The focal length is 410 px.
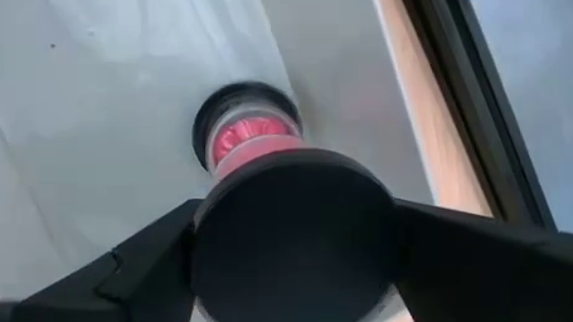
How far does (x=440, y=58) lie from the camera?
0.699ft

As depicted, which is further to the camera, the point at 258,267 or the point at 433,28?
the point at 433,28

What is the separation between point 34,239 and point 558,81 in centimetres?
155.3

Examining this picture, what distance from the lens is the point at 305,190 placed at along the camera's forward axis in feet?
0.276

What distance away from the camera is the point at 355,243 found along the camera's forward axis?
0.089m

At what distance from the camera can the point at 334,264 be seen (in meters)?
0.089

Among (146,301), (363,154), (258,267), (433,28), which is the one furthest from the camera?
(433,28)

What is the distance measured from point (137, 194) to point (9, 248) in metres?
0.057

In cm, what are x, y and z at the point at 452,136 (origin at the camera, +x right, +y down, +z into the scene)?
(9.0, -1.4, 22.9)

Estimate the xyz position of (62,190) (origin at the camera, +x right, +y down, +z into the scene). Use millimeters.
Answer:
(-98, 13, 173)

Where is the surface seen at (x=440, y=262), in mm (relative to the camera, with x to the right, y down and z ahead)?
(29, 19, 80)

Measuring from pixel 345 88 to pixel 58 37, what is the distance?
4.72 inches

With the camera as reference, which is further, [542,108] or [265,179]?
[542,108]

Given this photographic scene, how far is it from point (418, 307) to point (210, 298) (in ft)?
0.144

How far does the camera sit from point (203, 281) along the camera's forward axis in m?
0.084

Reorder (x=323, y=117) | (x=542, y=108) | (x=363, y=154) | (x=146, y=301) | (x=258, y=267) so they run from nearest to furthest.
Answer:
(x=146, y=301), (x=258, y=267), (x=363, y=154), (x=323, y=117), (x=542, y=108)

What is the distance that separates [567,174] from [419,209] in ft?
5.230

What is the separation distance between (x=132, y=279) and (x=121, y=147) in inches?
5.03

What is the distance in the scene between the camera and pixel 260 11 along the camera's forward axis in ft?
0.610

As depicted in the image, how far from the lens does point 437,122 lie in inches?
8.86

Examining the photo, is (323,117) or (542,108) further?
(542,108)

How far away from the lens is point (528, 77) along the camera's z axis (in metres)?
1.300

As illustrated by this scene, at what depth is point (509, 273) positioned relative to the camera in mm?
64
